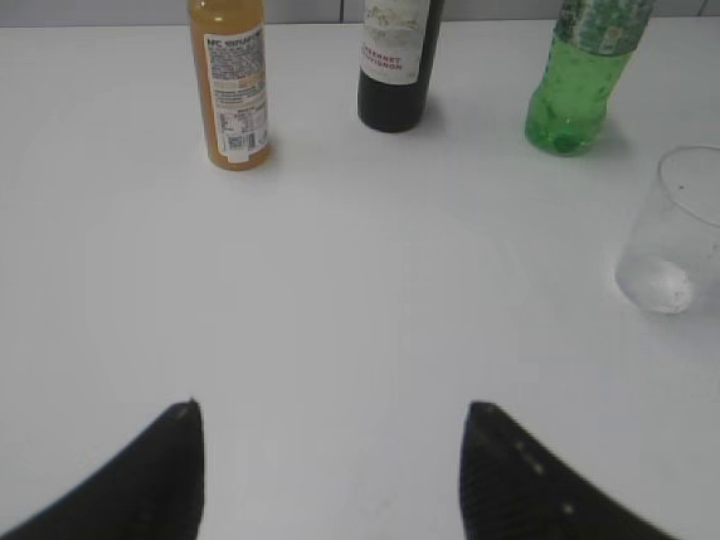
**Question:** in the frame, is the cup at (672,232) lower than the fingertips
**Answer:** no

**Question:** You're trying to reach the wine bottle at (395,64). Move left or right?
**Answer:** right

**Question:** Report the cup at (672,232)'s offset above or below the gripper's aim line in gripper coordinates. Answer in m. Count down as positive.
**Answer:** 0.031

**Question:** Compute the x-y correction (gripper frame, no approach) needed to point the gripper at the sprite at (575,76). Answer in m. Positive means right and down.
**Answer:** [0.189, -0.055]

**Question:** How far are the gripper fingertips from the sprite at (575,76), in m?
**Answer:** 0.444

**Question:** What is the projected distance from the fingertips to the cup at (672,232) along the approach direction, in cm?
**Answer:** 26.8

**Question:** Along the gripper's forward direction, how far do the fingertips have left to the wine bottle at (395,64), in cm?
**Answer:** 41.8

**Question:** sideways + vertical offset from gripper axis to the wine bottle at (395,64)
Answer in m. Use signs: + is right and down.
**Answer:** [0.055, -0.064]

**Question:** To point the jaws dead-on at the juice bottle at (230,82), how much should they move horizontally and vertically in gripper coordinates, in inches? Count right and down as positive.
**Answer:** [-2.7, -2.1]

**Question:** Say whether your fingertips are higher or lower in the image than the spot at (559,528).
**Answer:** higher

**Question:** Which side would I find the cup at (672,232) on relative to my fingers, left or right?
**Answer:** right

